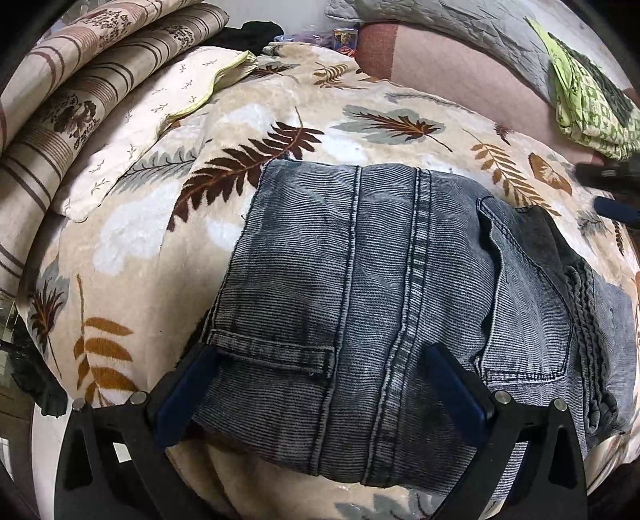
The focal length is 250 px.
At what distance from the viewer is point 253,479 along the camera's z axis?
9.2cm

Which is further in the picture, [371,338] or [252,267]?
[252,267]

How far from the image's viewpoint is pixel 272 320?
3.96 inches

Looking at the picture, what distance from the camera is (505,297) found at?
10.0cm

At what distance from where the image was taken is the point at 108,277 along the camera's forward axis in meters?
0.133

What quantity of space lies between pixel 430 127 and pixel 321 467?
0.372 m

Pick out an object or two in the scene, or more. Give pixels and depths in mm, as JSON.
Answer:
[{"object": "leaf-print blanket", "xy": [132, 256], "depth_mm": 144}]

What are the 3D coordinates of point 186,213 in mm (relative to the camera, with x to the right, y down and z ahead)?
(-86, -40, 140)

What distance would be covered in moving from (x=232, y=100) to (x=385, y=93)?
0.926 ft

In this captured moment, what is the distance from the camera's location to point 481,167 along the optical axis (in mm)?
232

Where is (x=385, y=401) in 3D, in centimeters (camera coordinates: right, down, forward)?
(2.6, 4.9, 8.4)

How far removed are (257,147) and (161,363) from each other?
0.187m

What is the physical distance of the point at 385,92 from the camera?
33.6 cm

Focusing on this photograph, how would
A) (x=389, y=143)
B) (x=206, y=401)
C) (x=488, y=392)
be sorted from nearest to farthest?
(x=488, y=392), (x=206, y=401), (x=389, y=143)

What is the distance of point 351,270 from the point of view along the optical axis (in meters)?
0.111

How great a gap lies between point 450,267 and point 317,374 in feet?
0.258

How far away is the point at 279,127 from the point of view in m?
0.228

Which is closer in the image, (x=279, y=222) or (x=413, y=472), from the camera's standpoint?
(x=413, y=472)
